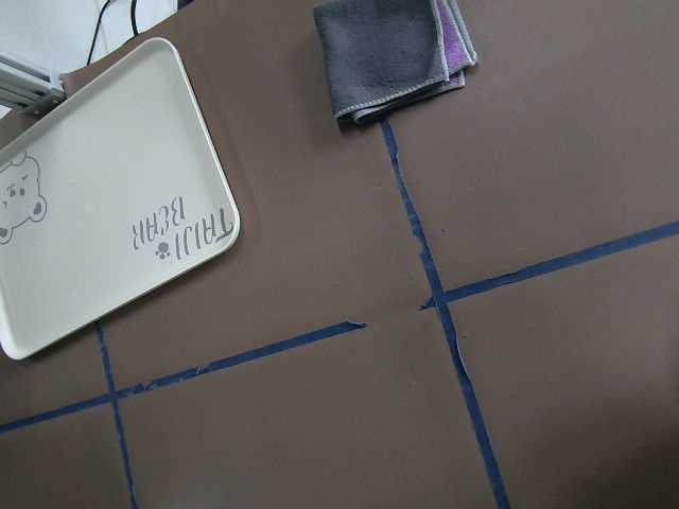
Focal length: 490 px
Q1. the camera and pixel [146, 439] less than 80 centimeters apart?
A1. yes

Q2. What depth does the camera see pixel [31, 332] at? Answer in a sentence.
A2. Pixel [31, 332] sits about 61.9 centimeters away.

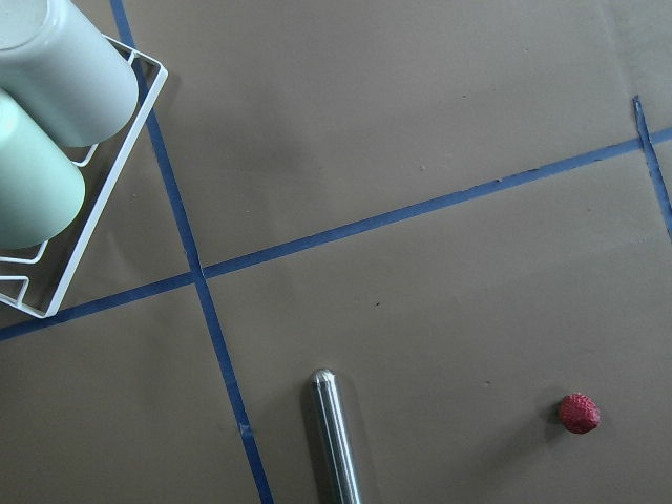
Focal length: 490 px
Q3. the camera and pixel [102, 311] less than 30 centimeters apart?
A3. no

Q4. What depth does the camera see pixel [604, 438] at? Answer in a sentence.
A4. Pixel [604, 438] sits about 41.5 centimeters away.

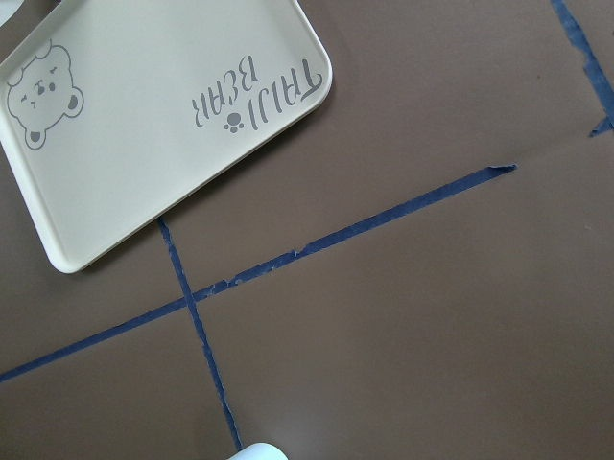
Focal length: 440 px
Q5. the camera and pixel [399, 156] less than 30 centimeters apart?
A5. no

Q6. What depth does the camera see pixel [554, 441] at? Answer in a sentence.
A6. Pixel [554, 441] sits about 33.3 centimeters away.

